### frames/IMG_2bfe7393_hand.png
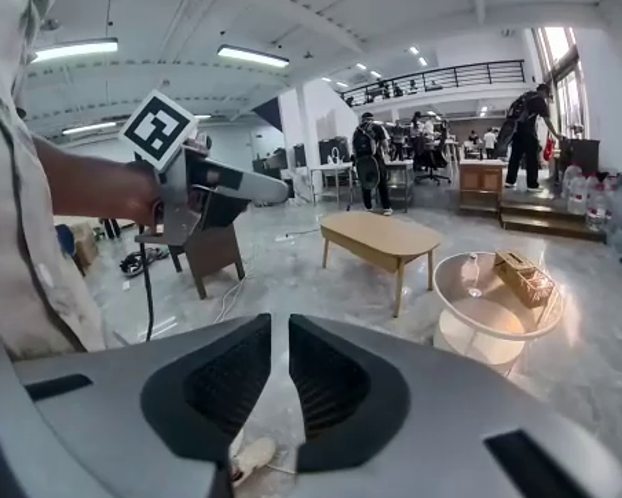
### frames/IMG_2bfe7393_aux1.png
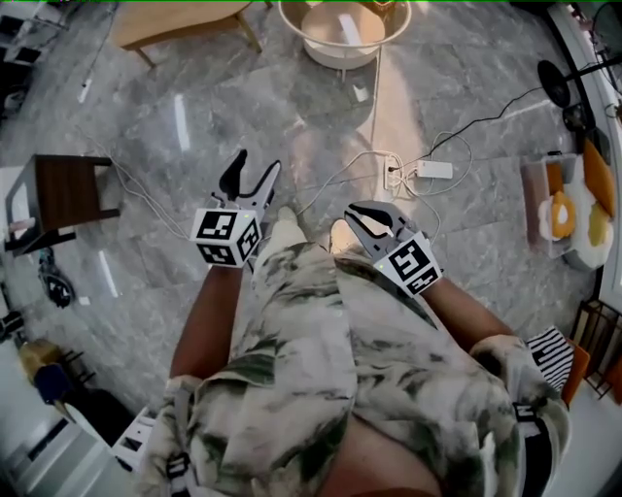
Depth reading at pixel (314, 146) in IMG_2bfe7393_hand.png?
4.48 metres.
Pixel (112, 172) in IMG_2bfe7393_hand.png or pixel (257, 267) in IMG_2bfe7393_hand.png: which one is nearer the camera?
Pixel (112, 172) in IMG_2bfe7393_hand.png.
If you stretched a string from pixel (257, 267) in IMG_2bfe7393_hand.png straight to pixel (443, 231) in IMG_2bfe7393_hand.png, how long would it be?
2.31 metres.
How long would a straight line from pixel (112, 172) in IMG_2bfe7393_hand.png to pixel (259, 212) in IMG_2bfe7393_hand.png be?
4.35 metres.
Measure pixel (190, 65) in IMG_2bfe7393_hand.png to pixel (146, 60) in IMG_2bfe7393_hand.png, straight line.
0.79 metres.
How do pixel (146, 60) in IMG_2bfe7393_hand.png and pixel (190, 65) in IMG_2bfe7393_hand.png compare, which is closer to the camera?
Pixel (146, 60) in IMG_2bfe7393_hand.png.
